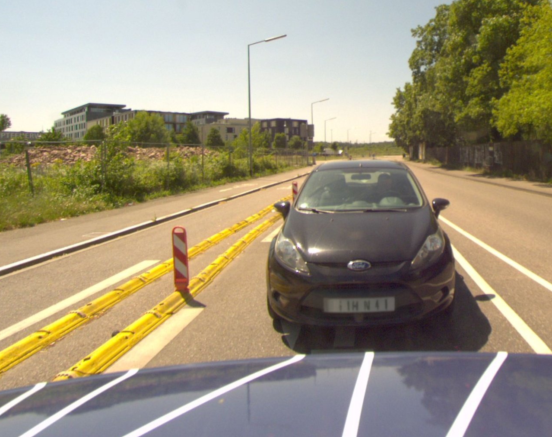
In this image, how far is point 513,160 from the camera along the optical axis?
64.6 feet

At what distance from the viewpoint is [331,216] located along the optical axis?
5210 mm

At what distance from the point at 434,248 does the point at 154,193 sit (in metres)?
13.8

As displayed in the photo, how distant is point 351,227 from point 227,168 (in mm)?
18731

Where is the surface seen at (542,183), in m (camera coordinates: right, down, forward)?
(12.40, -1.43, 16.06)

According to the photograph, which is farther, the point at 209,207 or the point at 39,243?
the point at 209,207

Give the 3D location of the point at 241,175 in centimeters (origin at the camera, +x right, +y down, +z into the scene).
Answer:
(-179, -264, 2455)

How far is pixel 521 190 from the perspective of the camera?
1444 centimetres

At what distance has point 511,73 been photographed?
1944 centimetres

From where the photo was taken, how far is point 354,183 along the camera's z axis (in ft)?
14.8

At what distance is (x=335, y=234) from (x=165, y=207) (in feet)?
35.3

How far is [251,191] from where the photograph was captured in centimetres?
1799

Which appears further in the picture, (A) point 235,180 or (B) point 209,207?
(A) point 235,180

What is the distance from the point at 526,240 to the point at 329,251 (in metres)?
5.36

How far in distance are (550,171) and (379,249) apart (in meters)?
17.7

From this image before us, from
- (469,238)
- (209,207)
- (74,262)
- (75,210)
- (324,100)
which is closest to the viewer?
(469,238)

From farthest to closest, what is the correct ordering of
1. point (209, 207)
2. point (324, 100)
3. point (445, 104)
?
1. point (324, 100)
2. point (445, 104)
3. point (209, 207)

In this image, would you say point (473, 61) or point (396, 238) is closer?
point (396, 238)

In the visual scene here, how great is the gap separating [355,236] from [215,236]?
595 centimetres

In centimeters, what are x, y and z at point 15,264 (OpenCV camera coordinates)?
(-388, 61, 749)

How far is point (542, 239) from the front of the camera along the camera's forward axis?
6725mm

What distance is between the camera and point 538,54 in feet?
45.0

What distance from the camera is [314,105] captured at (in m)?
51.7
